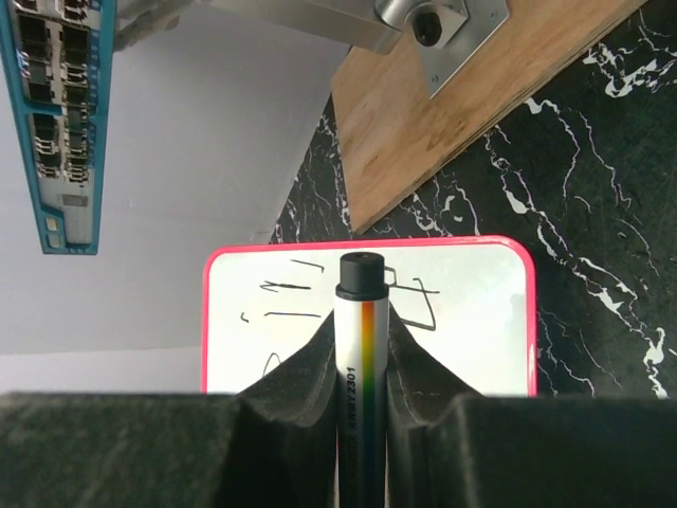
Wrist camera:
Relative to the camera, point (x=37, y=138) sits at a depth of 10.4 in.
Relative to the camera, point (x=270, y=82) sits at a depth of 24.3 in.
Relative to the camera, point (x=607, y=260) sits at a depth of 10.6 in.
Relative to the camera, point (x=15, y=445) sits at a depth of 1.3 in.
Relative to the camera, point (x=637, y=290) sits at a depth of 10.0 in.
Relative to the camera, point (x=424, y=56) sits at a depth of 16.6 in.
